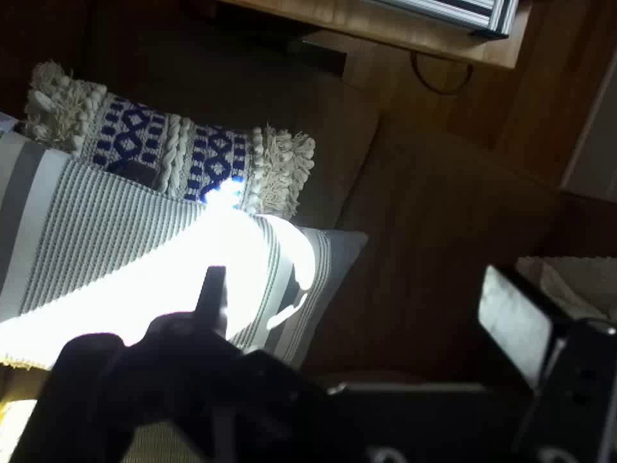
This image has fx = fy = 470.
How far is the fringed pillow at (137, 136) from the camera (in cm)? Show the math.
Actual span ≈ 44.3 cm
Endpoints: (26, 105), (304, 184)
Span in pixels = √((304 - 26)² + (184 - 105)²) = 289 px
Distance = focal length × actual span / span in pixels = 470 × 44.3 / 289 = 72.0 cm
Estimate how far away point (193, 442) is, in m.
0.109
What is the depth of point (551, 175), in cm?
166.2
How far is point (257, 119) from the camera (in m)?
0.840
